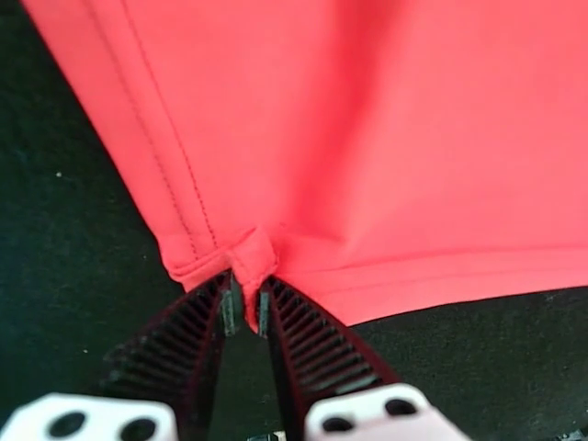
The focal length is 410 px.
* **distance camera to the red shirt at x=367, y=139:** 5.0in
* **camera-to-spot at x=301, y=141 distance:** 5.1in
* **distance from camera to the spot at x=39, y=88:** 4.7in
